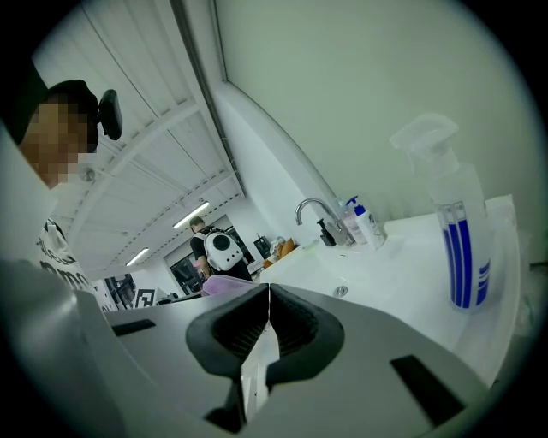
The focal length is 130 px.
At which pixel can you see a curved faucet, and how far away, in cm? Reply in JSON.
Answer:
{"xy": [324, 205], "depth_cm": 50.1}

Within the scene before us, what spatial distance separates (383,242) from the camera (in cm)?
32.0

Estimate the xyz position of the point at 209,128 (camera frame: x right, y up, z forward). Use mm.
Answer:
(-916, 1352, 1561)

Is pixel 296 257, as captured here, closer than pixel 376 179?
No

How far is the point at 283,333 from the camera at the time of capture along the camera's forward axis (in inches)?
3.18

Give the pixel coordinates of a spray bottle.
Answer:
[459, 231]

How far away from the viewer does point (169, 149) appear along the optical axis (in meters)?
1.59

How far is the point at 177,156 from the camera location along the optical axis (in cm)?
182.6

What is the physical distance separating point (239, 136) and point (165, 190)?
7.210ft

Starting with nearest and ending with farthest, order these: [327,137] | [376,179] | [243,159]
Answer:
[376,179], [327,137], [243,159]

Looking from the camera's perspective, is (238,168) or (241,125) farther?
(238,168)

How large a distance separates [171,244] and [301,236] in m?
5.15

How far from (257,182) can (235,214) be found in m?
2.69

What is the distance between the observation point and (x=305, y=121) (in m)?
0.62

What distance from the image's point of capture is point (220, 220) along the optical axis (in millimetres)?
4474

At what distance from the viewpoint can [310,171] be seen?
0.80m

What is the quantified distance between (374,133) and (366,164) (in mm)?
144

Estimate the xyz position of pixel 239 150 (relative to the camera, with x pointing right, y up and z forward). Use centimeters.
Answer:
(-45.7, 98.3, 167.1)

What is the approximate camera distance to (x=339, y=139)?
516 millimetres
